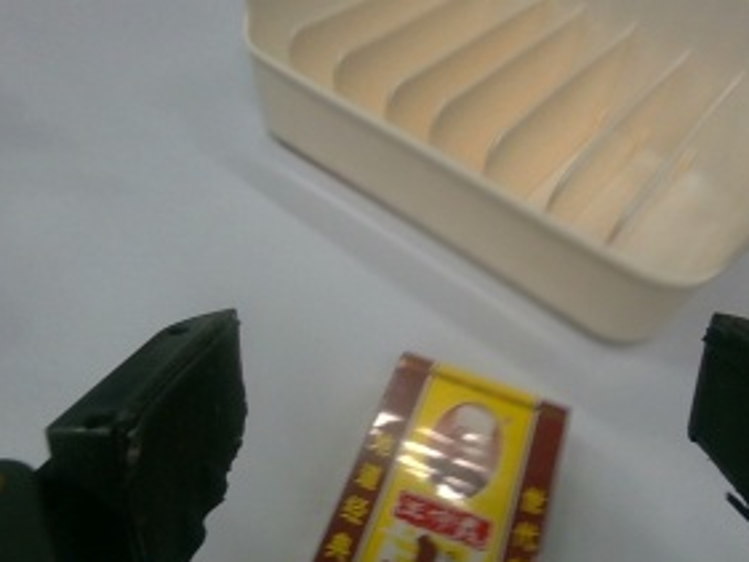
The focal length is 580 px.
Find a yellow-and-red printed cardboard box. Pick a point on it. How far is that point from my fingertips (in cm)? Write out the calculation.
Where the fingertips would meet: at (455, 352), depth: about 11.2 cm
Yellow-and-red printed cardboard box: at (427, 552), depth: about 15.8 cm
Forward = object depth - fingertip depth = 15.8 - 11.2 = 4.6 cm
Right of the fingertips: about -0.4 cm
Down from the fingertips: about 5.7 cm
Straight-line distance = sqrt(forward^2 + right^2 + down^2) = sqrt(4.6^2 + (-0.4)^2 + 5.7^2) = 7.3 cm
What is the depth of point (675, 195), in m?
0.29
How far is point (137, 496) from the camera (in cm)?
6.5
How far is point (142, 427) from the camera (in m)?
0.07
